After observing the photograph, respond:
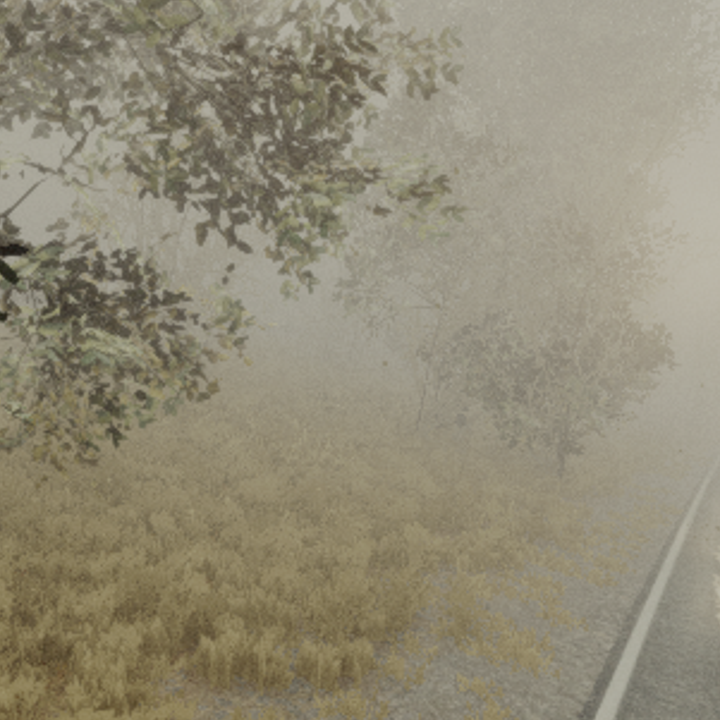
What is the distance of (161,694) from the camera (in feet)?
23.7

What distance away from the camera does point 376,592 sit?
9.51 m

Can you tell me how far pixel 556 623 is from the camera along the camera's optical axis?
1073 centimetres

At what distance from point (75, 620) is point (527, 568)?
24.6ft

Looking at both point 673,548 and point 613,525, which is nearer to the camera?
point 673,548

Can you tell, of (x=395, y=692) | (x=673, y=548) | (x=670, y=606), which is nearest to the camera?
(x=395, y=692)

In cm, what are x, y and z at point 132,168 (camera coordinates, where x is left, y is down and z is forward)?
(258, -223, 876)

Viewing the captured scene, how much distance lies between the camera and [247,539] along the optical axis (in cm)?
1097

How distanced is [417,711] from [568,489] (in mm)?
12726

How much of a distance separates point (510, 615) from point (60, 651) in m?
5.67

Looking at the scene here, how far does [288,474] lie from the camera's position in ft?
49.3

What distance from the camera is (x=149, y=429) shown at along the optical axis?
53.6 ft

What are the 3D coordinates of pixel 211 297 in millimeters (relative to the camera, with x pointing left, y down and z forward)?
(4865, -2210, 25886)

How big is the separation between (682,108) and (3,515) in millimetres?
19275

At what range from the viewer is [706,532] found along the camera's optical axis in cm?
1788

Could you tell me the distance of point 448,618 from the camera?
10.1 metres

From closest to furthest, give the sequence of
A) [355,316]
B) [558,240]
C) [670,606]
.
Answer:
[670,606]
[558,240]
[355,316]

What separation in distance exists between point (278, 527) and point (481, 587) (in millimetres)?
3190

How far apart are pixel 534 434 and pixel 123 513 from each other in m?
11.9

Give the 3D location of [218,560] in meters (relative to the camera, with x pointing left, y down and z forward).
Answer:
(1.75, 2.48, 10.33)

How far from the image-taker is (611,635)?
10.6 m

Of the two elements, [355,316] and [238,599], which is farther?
[355,316]

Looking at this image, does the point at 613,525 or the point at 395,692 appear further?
the point at 613,525
